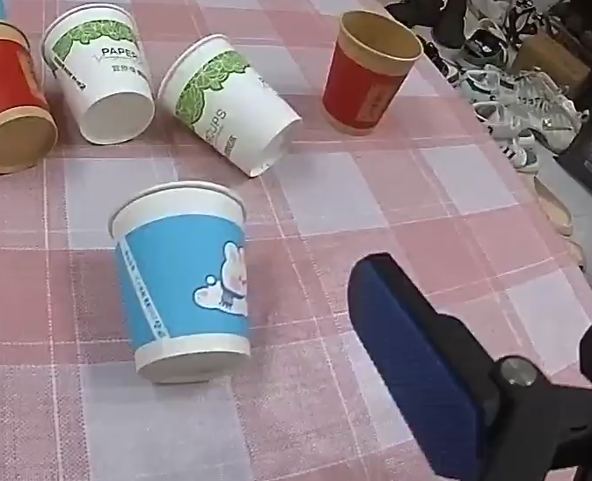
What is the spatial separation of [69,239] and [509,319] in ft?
1.049

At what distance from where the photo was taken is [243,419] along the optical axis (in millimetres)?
282

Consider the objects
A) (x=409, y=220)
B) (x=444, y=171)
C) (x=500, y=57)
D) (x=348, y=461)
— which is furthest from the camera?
(x=500, y=57)

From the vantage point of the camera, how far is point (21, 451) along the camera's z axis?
0.226m

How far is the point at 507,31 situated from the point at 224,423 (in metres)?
2.217

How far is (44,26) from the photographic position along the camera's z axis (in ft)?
1.419

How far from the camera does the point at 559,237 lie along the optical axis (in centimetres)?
47.4

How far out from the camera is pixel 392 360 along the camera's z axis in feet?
0.358

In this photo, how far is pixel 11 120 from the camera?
0.283m

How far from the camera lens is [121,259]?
0.263 m

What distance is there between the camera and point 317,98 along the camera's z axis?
489 mm

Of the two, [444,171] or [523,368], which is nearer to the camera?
[523,368]

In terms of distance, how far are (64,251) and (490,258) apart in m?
0.321

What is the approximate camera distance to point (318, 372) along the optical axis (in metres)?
0.315

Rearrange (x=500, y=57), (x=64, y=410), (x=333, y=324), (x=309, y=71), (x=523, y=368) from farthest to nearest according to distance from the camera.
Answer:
(x=500, y=57)
(x=309, y=71)
(x=333, y=324)
(x=64, y=410)
(x=523, y=368)

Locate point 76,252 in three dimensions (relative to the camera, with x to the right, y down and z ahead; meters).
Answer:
(-0.129, 0.010, 0.306)

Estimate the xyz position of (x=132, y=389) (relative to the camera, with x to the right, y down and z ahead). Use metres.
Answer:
(-0.080, 0.081, 0.270)

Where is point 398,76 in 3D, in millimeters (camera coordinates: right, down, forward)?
(88, -126, 422)

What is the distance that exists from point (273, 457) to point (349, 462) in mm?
44

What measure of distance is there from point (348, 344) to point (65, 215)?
195 millimetres

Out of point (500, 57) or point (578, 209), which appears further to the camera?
point (500, 57)

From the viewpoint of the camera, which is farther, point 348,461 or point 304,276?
point 304,276

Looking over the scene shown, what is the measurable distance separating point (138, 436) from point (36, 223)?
0.486 feet
